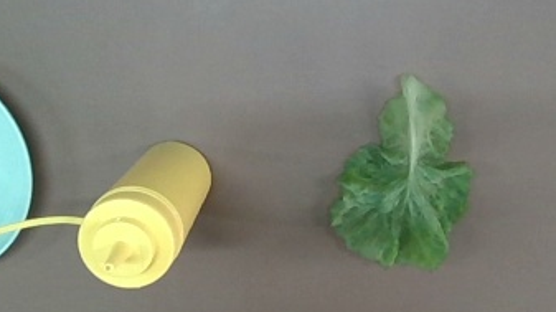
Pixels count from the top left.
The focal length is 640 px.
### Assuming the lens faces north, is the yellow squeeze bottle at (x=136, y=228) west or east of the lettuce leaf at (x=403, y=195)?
west

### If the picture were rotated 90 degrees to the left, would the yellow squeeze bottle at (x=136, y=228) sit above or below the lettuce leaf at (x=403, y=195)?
below

